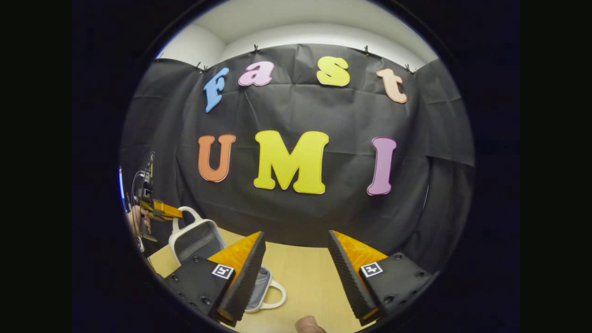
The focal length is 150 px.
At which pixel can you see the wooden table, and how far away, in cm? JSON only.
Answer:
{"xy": [305, 278], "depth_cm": 49.9}

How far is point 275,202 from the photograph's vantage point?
2.468ft

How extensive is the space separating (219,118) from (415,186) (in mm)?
1242

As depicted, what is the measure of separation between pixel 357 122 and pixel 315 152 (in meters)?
0.272

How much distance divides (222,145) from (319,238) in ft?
2.656

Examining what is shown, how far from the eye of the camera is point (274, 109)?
2.411 feet

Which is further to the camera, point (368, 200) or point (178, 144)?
point (178, 144)

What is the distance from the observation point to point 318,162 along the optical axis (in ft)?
2.351

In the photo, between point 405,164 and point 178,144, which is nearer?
point 405,164

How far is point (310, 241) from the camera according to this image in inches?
29.67

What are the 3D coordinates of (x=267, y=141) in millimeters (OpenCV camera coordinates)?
(-141, -142, 746)

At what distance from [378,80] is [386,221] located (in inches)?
35.98

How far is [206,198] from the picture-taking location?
84.8 centimetres

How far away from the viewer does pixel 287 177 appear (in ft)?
2.417

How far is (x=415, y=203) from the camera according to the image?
67.6 centimetres

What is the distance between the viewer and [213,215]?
0.850m

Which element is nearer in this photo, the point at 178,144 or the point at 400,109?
the point at 400,109

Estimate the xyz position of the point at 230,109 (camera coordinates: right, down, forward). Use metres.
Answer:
(-0.380, -0.394, 0.798)
